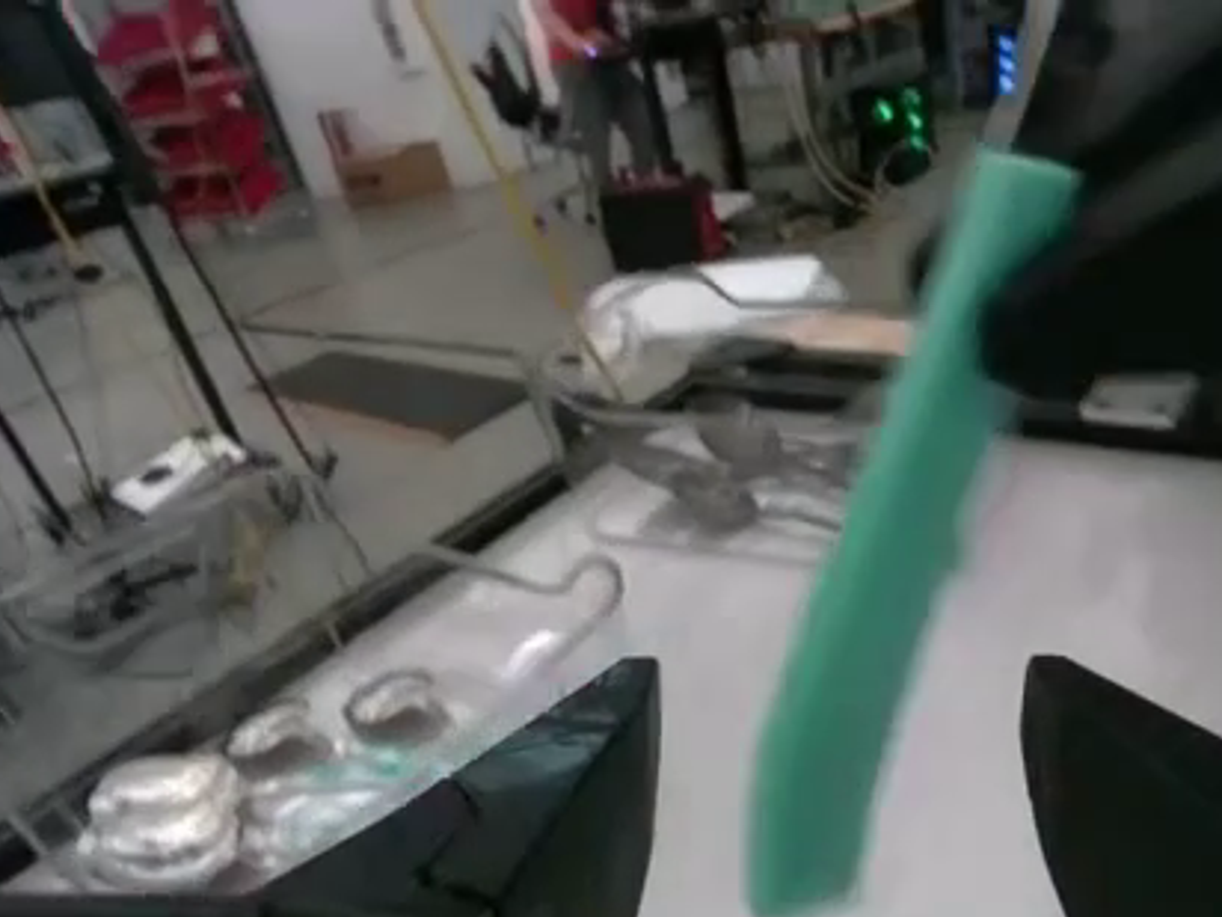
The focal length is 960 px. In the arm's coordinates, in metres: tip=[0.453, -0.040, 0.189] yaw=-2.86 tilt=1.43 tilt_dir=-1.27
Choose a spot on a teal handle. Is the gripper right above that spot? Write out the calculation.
Teal handle: pixel (867, 618)
Where the gripper would land: (835, 709)
Offset right in the image ≈ 0.004 m
Offset up in the image ≈ -0.001 m
Image right, in the arm's axes = (cos(yaw), sin(yaw)) = (cos(-2.86), sin(-2.86)) = (-0.961, -0.278)
Image up, in the arm's axes = (-sin(yaw), cos(yaw)) = (0.278, -0.961)
Move = offset right * image right + offset up * image up = 0.004 * (-0.961, -0.278) + (-0.001) * (0.278, -0.961) = (-0.004, 0.000) m
New position = tip + move = (0.453, -0.040) + (-0.004, 0.000) = (0.449, -0.040) m
Length of the move = sqrt((-0.004)^2 + 0.000^2) = 0.004 m
Lined up (within 0.02 m)? 0.004 < 0.02, so yes
